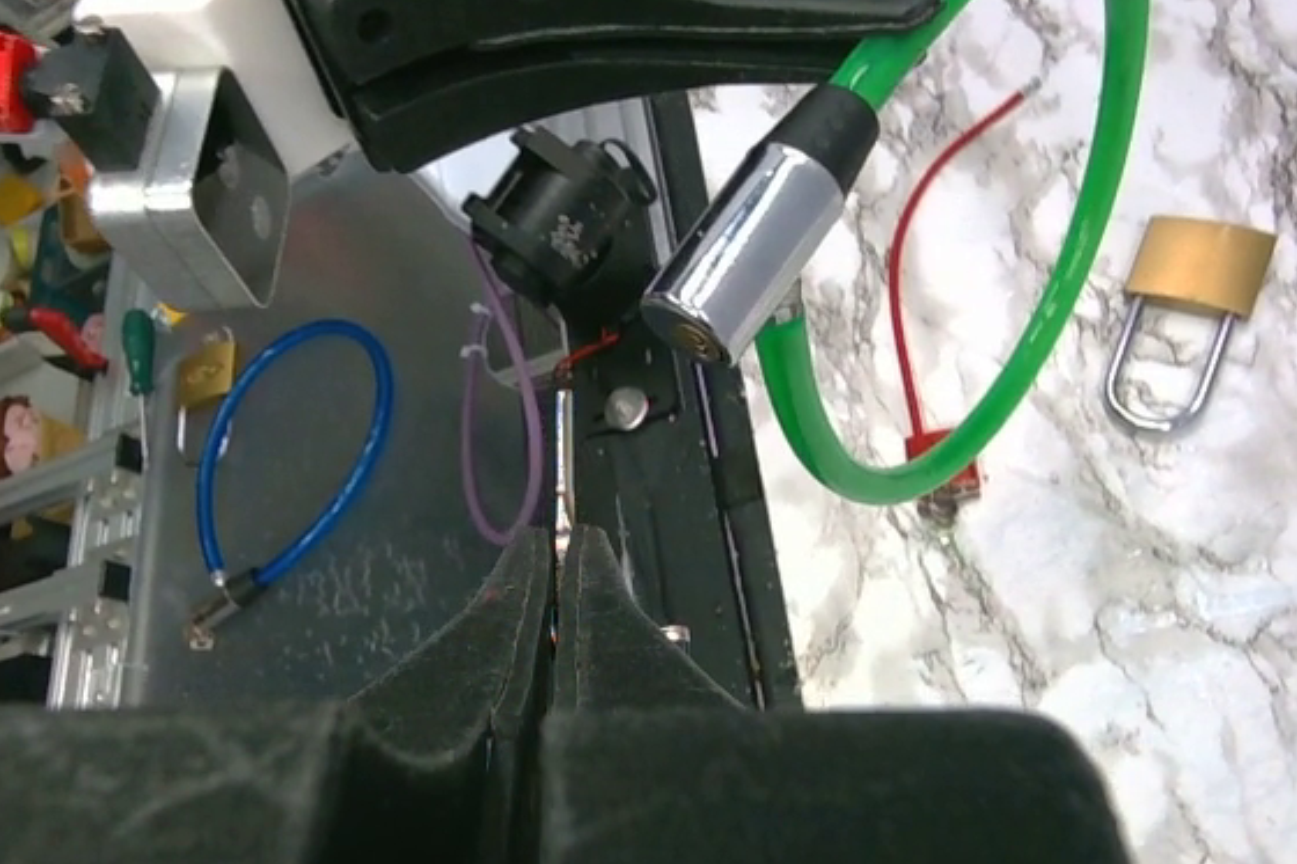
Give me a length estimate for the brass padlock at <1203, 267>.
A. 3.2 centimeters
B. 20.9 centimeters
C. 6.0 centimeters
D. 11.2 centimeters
D
